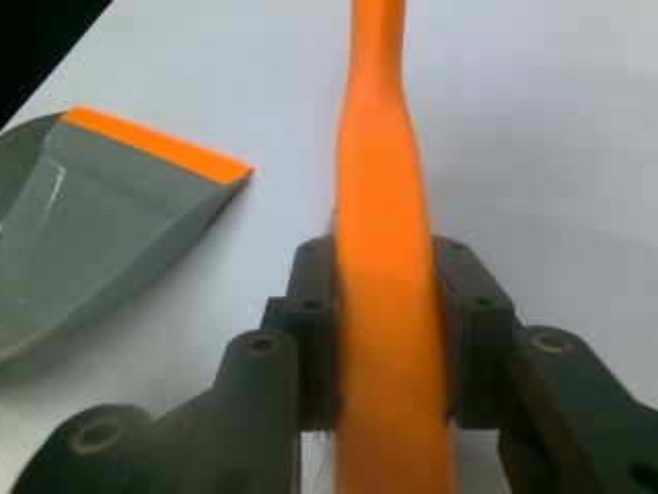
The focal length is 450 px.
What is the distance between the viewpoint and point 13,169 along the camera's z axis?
28.2 centimetres

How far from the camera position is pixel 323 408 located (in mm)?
78

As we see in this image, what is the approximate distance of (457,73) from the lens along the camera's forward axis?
7.62 inches

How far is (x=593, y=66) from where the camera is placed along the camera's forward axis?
16.9 centimetres

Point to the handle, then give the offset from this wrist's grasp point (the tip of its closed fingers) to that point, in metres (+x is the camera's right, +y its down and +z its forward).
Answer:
(387, 309), offset (0.000, 0.006, -0.027)

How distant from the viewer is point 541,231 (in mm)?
149

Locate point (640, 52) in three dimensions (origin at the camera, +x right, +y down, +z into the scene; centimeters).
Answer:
(11.7, -7.3, 16.4)

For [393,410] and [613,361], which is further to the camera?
[613,361]

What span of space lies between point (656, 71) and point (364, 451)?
171 millimetres

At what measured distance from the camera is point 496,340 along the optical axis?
0.242 feet

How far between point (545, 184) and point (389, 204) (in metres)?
0.095

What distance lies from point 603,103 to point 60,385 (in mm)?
253

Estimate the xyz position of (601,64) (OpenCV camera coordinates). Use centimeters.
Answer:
(10.5, -7.0, 16.8)

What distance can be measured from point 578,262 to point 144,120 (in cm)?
24.6

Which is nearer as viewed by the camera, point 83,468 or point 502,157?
point 83,468

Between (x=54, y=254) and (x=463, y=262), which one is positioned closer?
(x=463, y=262)

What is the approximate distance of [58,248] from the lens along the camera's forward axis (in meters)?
0.245

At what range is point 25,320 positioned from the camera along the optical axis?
230mm
